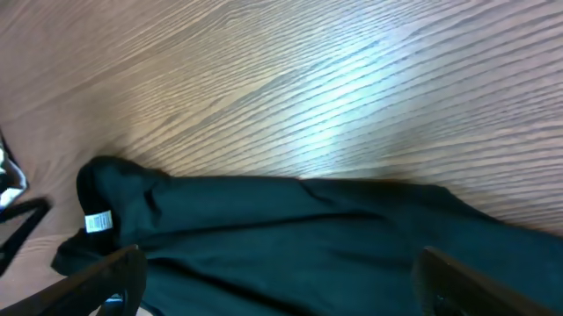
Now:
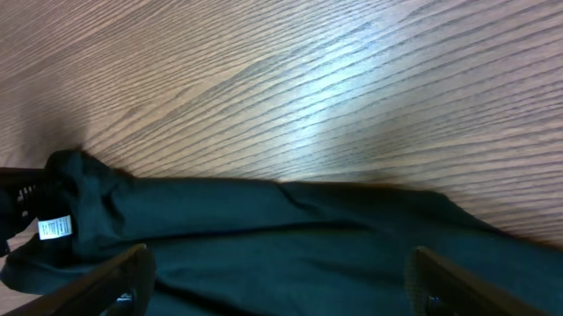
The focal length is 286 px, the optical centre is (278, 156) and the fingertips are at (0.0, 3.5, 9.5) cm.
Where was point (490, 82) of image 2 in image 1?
[482, 89]
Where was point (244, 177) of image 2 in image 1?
[269, 175]
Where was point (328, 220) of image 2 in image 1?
[344, 211]
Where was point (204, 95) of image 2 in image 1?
[235, 103]
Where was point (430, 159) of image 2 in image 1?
[432, 157]
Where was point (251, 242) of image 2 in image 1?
[275, 233]
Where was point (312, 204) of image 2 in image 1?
[330, 197]
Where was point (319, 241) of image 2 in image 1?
[336, 231]
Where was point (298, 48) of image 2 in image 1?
[316, 63]
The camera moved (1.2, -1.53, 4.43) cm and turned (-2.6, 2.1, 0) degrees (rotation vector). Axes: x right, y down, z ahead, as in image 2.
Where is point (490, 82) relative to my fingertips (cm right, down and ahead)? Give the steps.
In image 1: (482, 89)
Lens distortion: small
With the camera's turn undone = (482, 89) rotated by (2.6, -2.1, 0) degrees = (469, 77)
Parallax in x = 469 - 490 = -21 px
Pixels from centre = 469 - 278 = 191 px
Depth = (focal length * move right - pixels from centre * move ahead) / parallax = (286 * 1.2 - 191 * 4.43) / (-21) = (343.2 - 846.13) / (-21) = -502.93 / (-21) = 23.9 cm
Right of the camera ≈ 17.9 cm
Down from the camera ≈ -6.4 cm
Offset = (right, down, depth) - fingertips = (17.9, -6.4, 23.9) - (0.0, 3.5, 9.5) = (17.9, -9.9, 14.4) cm
Between the fingers? no
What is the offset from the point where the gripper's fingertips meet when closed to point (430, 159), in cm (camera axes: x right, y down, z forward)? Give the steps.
In image 1: (432, 157)
Lens distortion: small
With the camera's turn undone = (432, 157) rotated by (2.6, -2.1, 0) degrees = (419, 144)
Parallax in y = 144 - 159 = -15 px
Pixels from centre = 144 - 156 = -12 px
Depth = (focal length * move down - pixels from centre * move ahead) / parallax = (286 * (-1.53) - (-12) * 4.43) / (-15) = (-437.58 - (-53.16)) / (-15) = -384.42 / (-15) = 25.6 cm
Right of the camera = (x - centre x) * depth / focal length = (430 - 278) * 25.6 / 286 = 13.6 cm
Down from the camera = (y - centre y) * depth / focal length = (159 - 156) * 25.6 / 286 = 0.3 cm
Offset = (right, down, depth) - fingertips = (13.6, 0.3, 25.6) - (0.0, 3.5, 9.5) = (13.6, -3.2, 16.1) cm
Between the fingers? no
